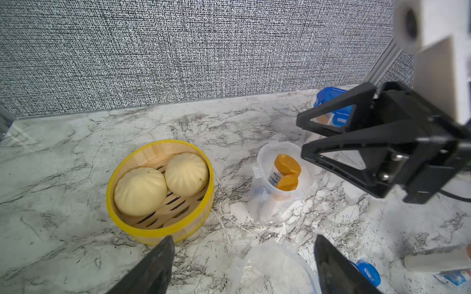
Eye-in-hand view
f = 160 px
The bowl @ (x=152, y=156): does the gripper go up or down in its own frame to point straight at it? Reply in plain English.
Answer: Move the gripper down.
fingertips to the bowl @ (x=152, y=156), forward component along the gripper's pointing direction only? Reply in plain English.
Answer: 203 mm forward.
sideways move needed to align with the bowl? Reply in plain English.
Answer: 162 mm to the left, approximately.
